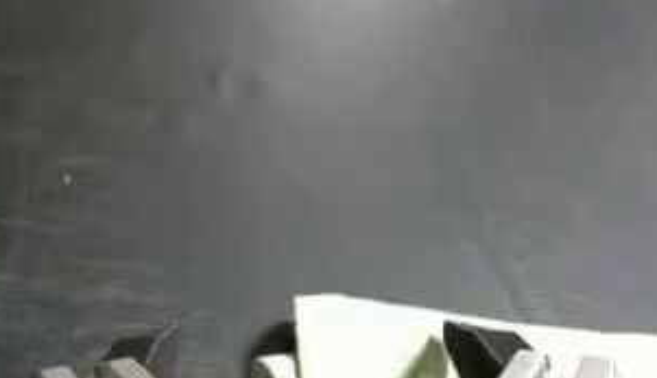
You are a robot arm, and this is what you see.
**Question:** From where this photo was taken, how far away is pixel (601, 97) (meters)?
**Answer:** 0.402 m

**Question:** From where this photo was taken, how far away is pixel (254, 208) (meters)?
**Answer:** 0.275 m

**Question:** How far from the camera would you say pixel (162, 317) is (meters)?
**Answer:** 0.232 m

**Question:** quick q: pixel (601, 243) under 0.1 m from the cam?
**Answer:** no

**Question:** Verify: pixel (577, 337) has smaller depth from the camera than pixel (219, 311).
**Answer:** no

**Question:** Determine the distance from pixel (601, 243) to pixel (254, 208). Measure in meters.
**Answer:** 0.154 m

**Question:** How far is it from pixel (219, 311) over to pixel (601, 97) (meters)?
**Answer:** 0.263 m

